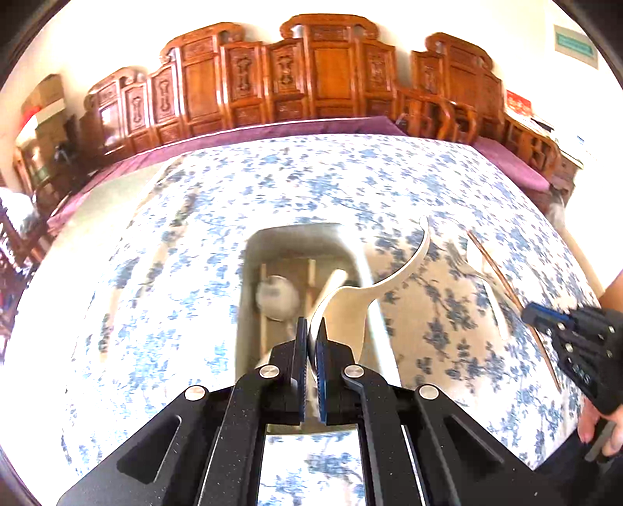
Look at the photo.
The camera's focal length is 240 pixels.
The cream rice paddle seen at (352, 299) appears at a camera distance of 145 mm.
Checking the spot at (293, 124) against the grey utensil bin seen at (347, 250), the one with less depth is the grey utensil bin seen at (347, 250).
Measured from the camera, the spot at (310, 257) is 301 mm away.
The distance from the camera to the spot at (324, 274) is 286 mm.
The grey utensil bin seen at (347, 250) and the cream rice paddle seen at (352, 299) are 147 mm apart.
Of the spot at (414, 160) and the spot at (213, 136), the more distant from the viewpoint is the spot at (213, 136).
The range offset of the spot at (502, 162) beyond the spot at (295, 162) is 270 mm.
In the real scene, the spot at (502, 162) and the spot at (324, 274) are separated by 1097 mm, point to point.
